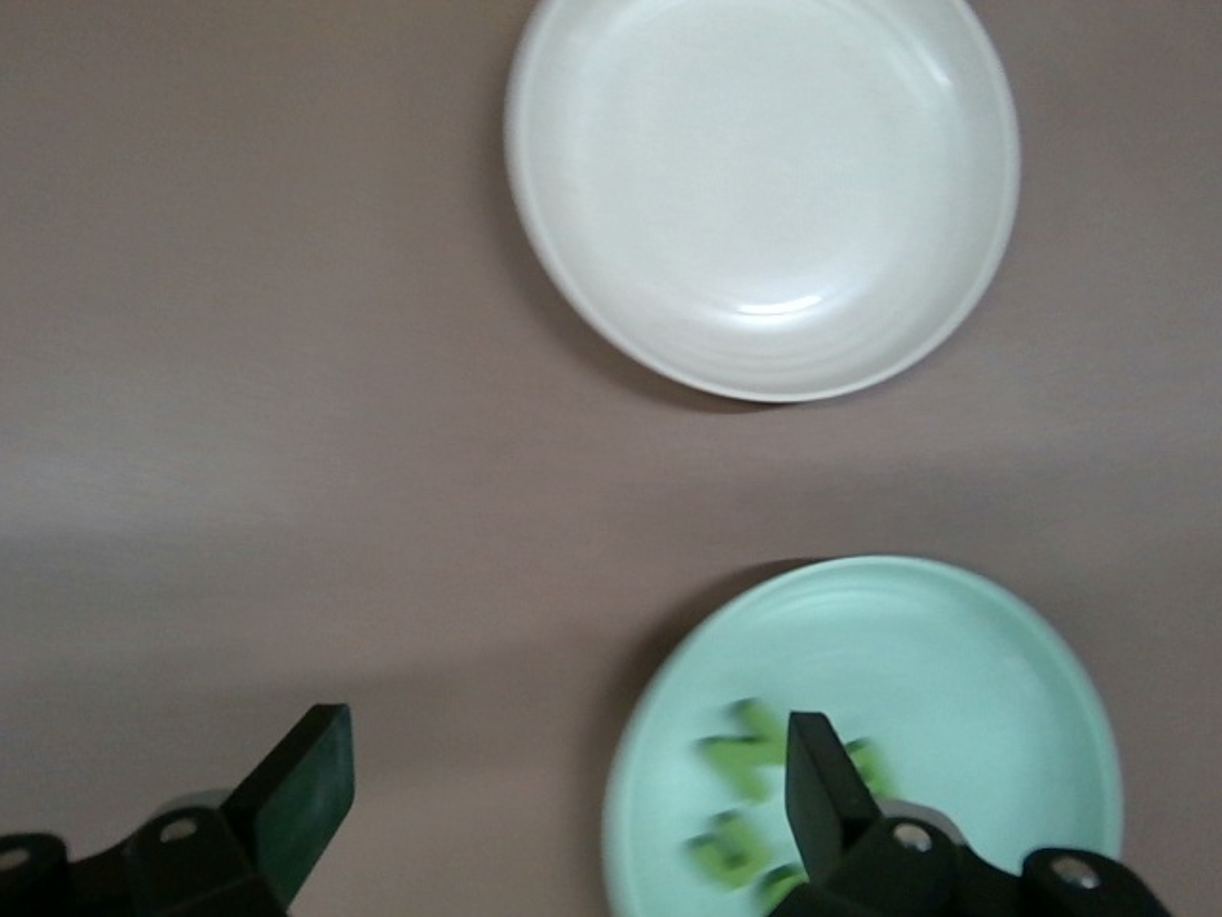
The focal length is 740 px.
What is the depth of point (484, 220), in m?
0.289
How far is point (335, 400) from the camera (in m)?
0.281
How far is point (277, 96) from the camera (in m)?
0.282
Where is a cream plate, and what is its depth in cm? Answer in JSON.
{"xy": [766, 190], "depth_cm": 30.1}
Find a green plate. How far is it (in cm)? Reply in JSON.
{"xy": [969, 715], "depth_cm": 29.8}
